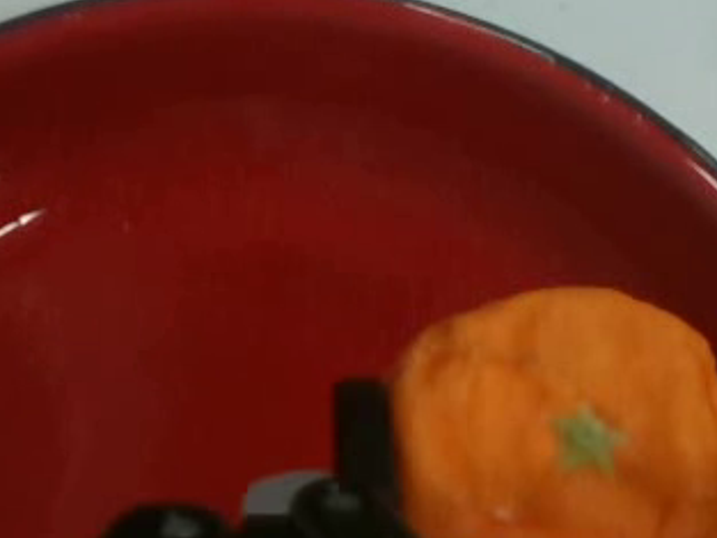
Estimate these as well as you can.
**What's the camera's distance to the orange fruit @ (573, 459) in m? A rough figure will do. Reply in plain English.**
0.16 meters, roughly.

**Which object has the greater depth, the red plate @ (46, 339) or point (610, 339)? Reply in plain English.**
The more distant is the red plate @ (46, 339).

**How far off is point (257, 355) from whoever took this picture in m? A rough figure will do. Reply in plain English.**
0.29 meters from the camera.

